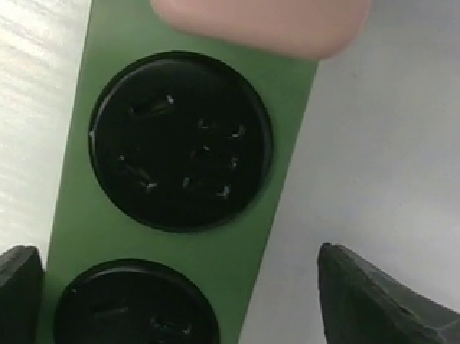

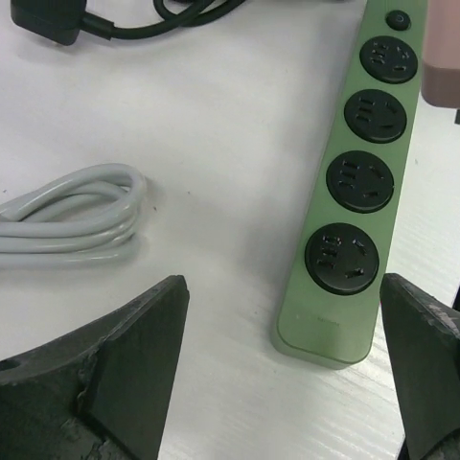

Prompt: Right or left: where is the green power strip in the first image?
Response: left

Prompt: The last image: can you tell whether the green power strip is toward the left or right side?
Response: right

